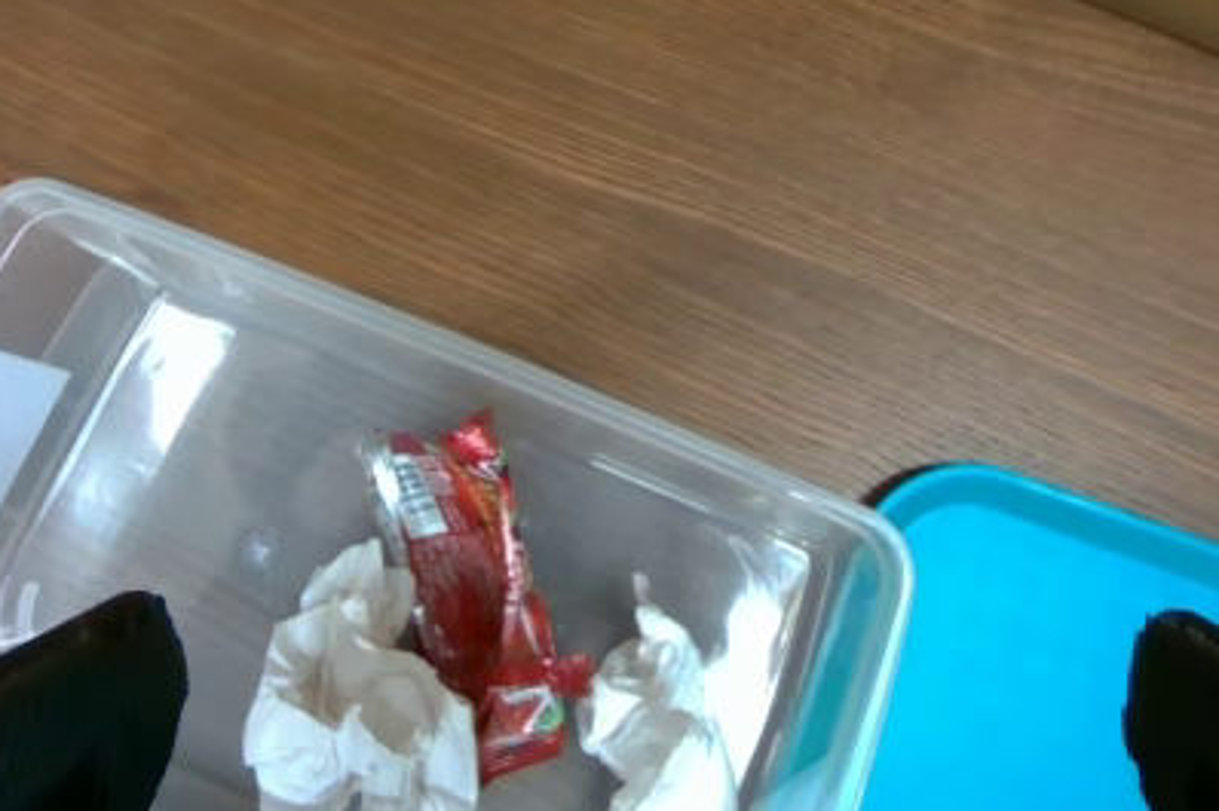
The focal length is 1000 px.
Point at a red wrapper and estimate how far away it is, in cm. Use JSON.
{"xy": [448, 512], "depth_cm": 36.0}
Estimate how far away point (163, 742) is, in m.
0.094
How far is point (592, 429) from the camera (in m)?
0.334
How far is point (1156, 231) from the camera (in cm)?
43.0
